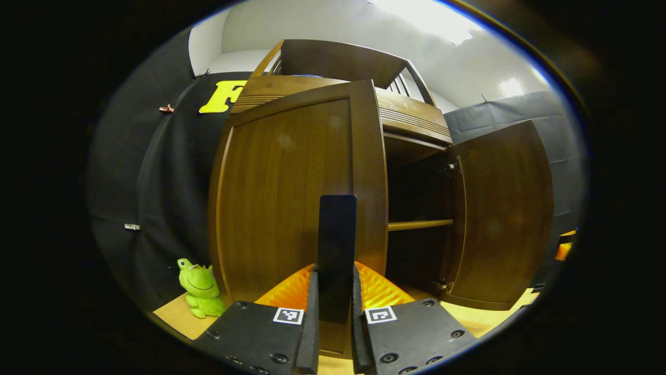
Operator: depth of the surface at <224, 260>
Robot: The surface at <224, 260> sits about 20.7 cm away.
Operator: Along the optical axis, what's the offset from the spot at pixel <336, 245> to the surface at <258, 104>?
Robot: The surface at <258, 104> sits 16.3 cm further back.
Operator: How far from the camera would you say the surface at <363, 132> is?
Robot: About 17.3 cm from the camera.
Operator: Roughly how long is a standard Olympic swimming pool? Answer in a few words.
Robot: 50 metres
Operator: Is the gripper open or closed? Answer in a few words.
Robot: Nearly closed, on a black object
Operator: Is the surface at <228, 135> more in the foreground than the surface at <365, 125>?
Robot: nope
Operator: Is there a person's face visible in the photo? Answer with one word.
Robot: No
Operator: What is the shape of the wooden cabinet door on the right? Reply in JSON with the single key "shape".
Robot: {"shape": "rectangle"}
